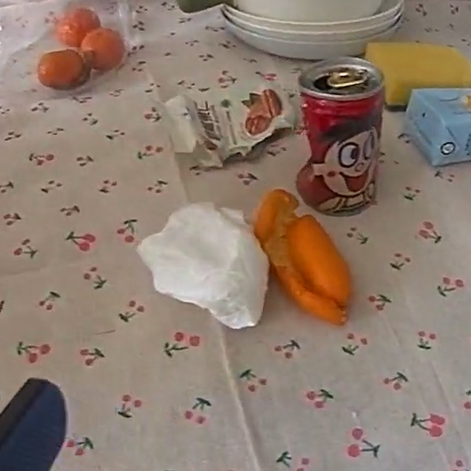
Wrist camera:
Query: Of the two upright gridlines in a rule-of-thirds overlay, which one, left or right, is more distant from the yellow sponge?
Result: Left.
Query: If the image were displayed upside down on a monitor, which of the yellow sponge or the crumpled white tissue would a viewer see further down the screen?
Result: The yellow sponge.
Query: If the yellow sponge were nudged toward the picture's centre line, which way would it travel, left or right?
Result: Left.
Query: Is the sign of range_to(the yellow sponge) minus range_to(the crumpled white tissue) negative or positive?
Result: Positive.
